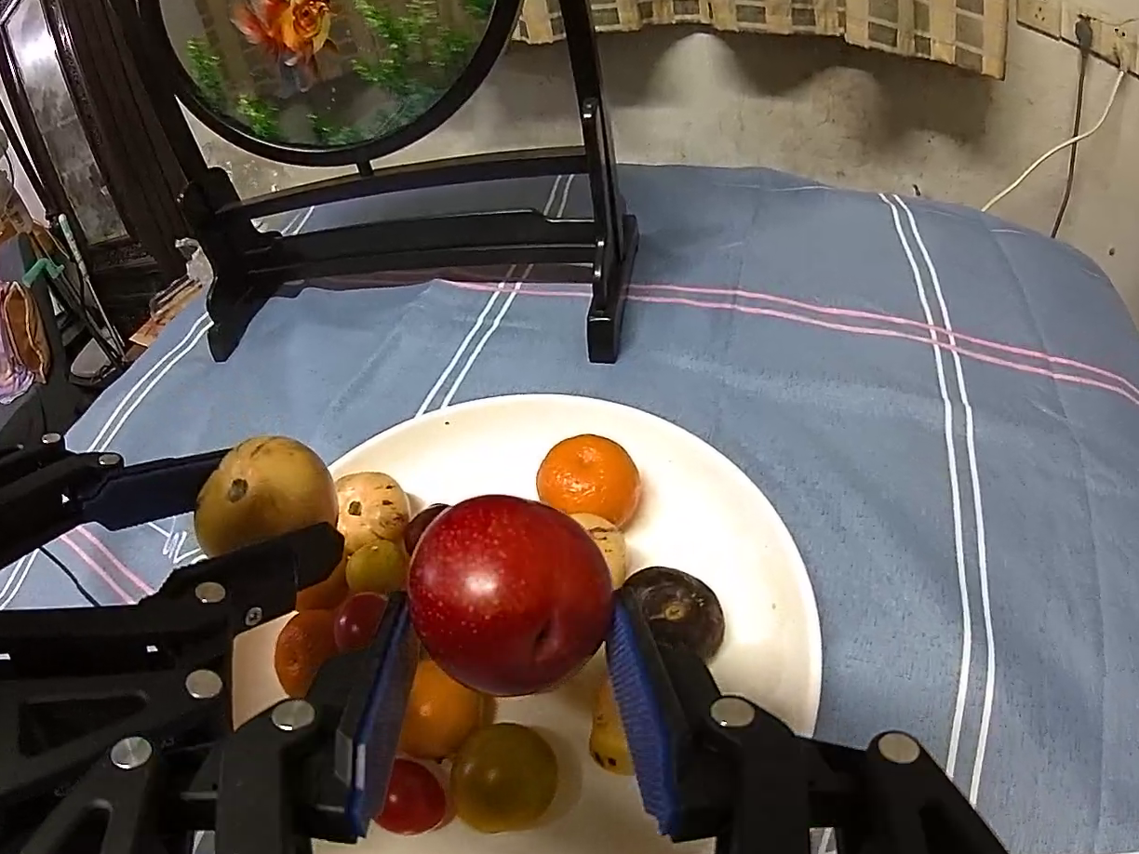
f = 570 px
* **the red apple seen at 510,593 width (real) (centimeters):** 4.1
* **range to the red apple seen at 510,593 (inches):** 3.9
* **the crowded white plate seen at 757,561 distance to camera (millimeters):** 217
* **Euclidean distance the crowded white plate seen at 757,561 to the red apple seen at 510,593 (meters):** 0.154
